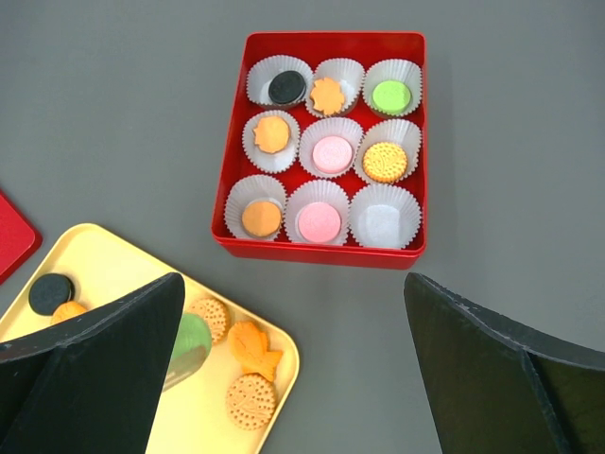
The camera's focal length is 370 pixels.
1. Pick the farther one: the spot at (182, 189) or the red box at (321, 251).
spot at (182, 189)
2. Pick the farther one: the spot at (600, 177) or the spot at (1, 188).
spot at (1, 188)
3. Pick the farther one: the spot at (551, 36) or the spot at (193, 29).
spot at (193, 29)
4. Pick the farther one: the spot at (234, 262) or the spot at (171, 55).
spot at (171, 55)
